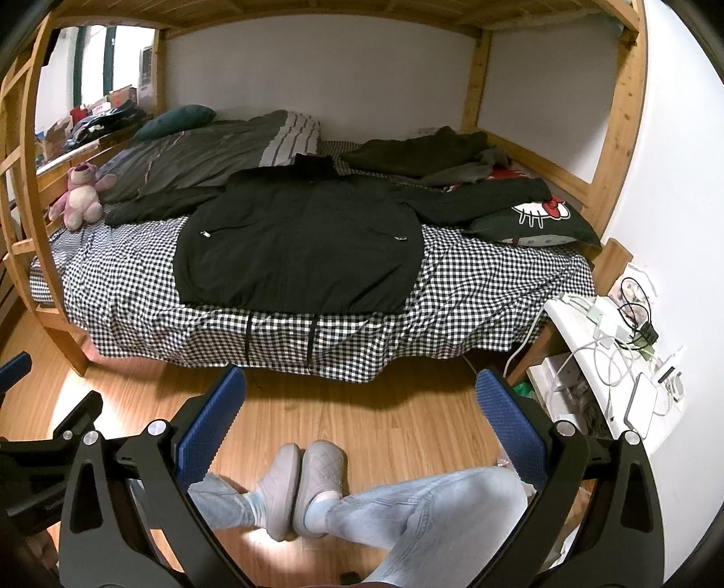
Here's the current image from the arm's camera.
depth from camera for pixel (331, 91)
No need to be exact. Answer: 1295 millimeters.
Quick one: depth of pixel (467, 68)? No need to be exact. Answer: 1197 millimeters.
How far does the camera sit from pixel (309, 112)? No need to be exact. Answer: 1370 millimeters.
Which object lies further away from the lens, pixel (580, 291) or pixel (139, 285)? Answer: Pixel (580, 291).
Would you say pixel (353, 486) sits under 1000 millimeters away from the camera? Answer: Yes.
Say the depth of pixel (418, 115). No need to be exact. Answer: 1416 millimeters.
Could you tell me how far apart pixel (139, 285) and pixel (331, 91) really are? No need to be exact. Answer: 1421 millimeters.
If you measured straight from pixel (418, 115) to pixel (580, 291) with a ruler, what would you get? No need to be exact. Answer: 1345 millimeters.
